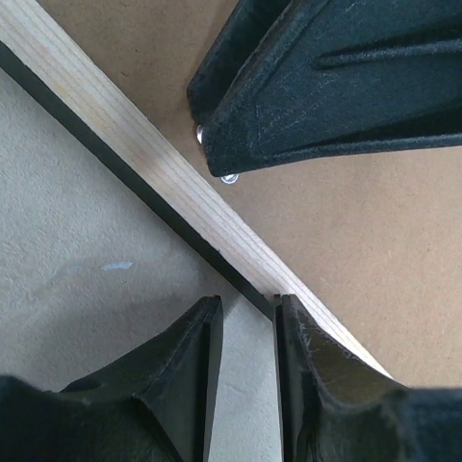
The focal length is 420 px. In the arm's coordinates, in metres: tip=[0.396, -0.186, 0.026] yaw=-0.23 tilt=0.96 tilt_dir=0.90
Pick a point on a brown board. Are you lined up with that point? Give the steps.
Brown board: at (436, 240)
Going straight down, the gripper lands at: (233, 300)
Error right in the image ≈ 0.117 m
Error up in the image ≈ 0.023 m
Image right, in the arm's axes = (cos(yaw), sin(yaw)) = (cos(-0.23), sin(-0.23)) = (0.974, -0.228)
Image up, in the arm's axes = (-sin(yaw), cos(yaw)) = (0.228, 0.974)
Move = error right * image right + error up * image up = 0.117 * (0.974, -0.228) + 0.023 * (0.228, 0.974) = (0.119, -0.004) m
New position = tip + move = (0.396, -0.186) + (0.119, -0.004) = (0.515, -0.190) m
Distance to move = sqrt(0.119^2 + (-0.004)^2) = 0.119 m
Lined up (within 0.02 m)? 0.119 >= 0.02, so no
